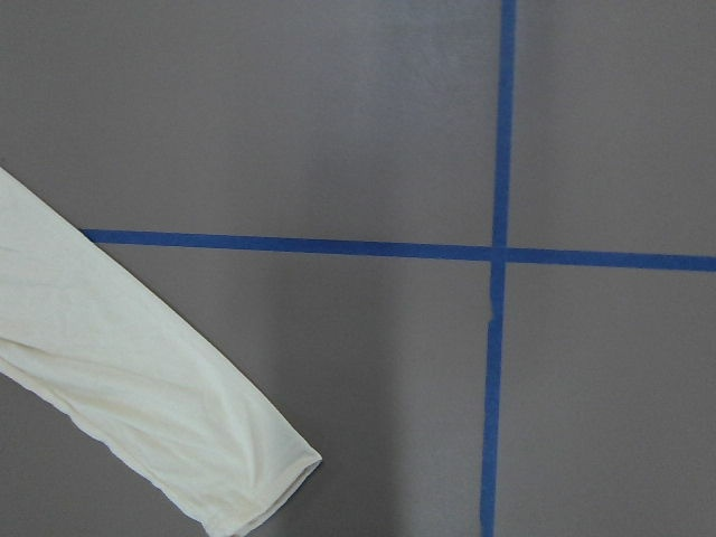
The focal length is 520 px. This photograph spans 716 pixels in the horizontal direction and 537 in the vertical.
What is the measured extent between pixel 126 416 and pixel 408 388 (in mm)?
209

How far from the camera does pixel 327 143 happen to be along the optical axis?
0.37m

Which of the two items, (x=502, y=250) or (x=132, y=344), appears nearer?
(x=502, y=250)

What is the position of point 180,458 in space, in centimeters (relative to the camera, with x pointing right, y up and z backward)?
(-13.0, -14.0, -37.7)

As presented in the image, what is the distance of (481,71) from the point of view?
35.9 cm

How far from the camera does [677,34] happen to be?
344mm

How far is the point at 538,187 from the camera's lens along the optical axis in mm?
352

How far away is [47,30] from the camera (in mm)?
400

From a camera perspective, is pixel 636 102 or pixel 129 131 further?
pixel 129 131

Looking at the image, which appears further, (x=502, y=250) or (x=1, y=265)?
(x=1, y=265)

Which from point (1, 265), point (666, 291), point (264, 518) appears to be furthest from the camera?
point (1, 265)

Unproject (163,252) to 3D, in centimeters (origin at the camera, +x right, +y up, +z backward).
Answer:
(-14.5, 1.1, -38.4)

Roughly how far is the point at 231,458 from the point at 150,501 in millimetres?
71

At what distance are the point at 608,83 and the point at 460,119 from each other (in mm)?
100

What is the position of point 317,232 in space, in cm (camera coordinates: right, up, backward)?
(-3.0, 2.5, -37.0)

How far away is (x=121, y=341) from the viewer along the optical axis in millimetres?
385

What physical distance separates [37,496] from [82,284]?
164mm

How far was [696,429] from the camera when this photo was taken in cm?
33.7

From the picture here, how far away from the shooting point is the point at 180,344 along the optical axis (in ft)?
1.25

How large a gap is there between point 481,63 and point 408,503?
31.0 centimetres

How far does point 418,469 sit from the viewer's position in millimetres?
357

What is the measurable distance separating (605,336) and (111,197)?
1.206 feet

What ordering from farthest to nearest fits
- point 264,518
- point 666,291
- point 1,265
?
point 1,265, point 264,518, point 666,291
